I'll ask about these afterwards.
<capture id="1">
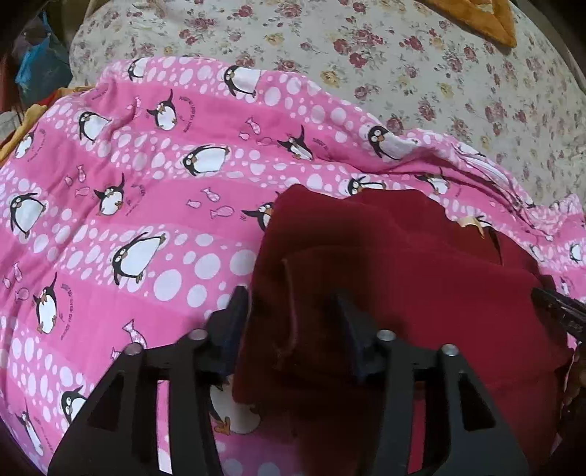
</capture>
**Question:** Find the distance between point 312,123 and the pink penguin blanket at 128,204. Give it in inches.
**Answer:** Approximately 8.8 inches.

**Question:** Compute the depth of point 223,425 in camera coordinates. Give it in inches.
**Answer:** That's 3.4 inches.

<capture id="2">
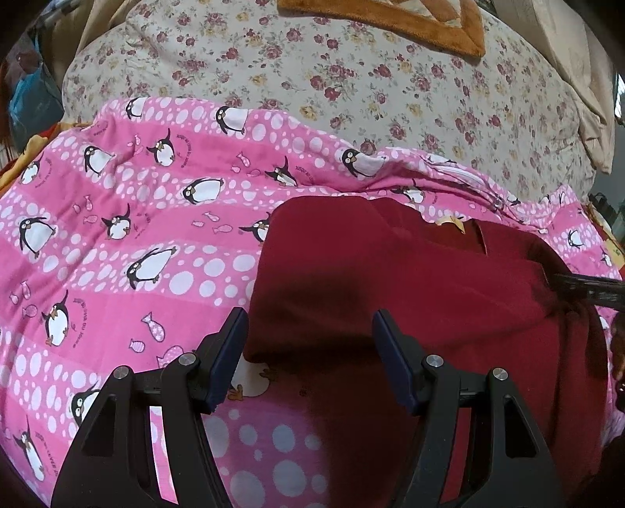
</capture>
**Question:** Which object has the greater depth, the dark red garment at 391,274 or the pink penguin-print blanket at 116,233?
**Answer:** The pink penguin-print blanket is deeper.

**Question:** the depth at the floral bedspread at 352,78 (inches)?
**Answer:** I'd estimate 11.4 inches.

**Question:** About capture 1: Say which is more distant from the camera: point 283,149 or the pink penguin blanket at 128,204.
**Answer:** That would be point 283,149.

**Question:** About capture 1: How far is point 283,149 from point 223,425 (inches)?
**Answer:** 10.8 inches or so.

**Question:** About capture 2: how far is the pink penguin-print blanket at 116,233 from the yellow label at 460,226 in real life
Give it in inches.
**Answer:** They're about 17.0 inches apart.

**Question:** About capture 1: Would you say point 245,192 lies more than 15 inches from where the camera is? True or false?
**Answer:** False.

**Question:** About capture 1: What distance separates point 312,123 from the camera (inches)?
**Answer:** It's about 9.3 inches away.

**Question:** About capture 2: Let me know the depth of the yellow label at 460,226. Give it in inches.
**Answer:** The depth is 11.0 inches.

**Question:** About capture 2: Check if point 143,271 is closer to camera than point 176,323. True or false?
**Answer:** False.

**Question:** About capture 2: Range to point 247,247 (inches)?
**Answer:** Point 247,247 sits about 8.4 inches away.

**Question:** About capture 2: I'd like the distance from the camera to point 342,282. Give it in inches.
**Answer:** Depth: 5.9 inches.

